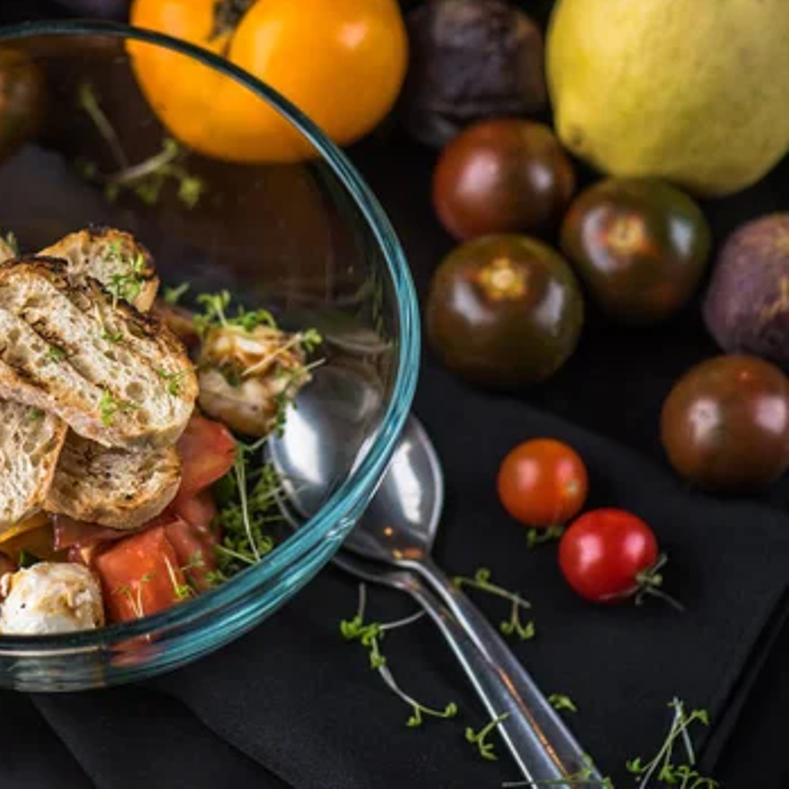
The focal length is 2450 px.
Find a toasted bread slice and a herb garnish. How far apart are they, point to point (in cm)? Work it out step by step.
Toasted bread slice: at (23, 344), depth: about 63.6 cm
Herb garnish: at (383, 663), depth: about 68.6 cm
Offset across the image: about 13.3 cm
Depth offset = 68.6 - 63.6 = 5.0 cm
Distance = sqrt(offset across the image^2 + depth offset^2) = sqrt(13.3^2 + 5.0^2) = 14.2 cm
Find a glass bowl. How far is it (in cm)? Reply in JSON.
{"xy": [46, 200], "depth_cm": 75.2}
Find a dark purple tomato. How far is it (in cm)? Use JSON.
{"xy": [505, 310], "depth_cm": 72.6}
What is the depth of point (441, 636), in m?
0.698
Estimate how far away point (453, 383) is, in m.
0.745
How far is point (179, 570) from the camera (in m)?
0.645
